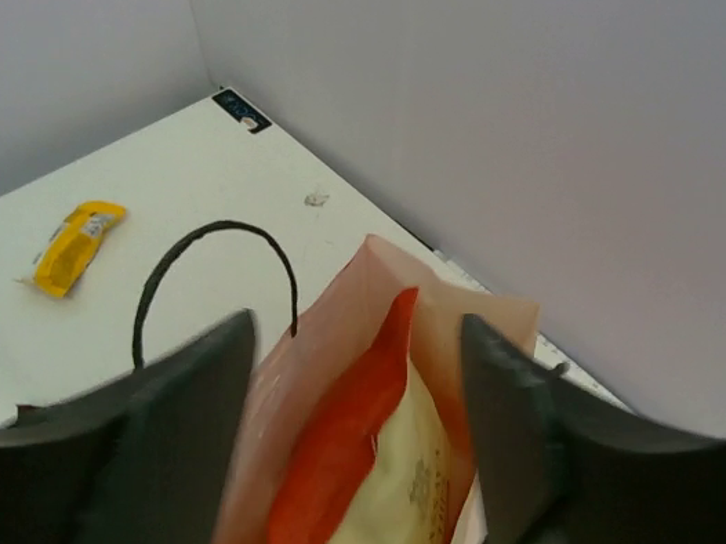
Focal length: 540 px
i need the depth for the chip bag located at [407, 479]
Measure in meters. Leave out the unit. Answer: 0.274
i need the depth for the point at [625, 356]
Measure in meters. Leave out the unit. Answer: 0.519
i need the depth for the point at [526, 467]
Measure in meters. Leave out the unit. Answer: 0.087
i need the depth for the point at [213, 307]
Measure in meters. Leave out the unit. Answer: 0.599
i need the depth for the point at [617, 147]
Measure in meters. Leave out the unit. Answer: 0.399
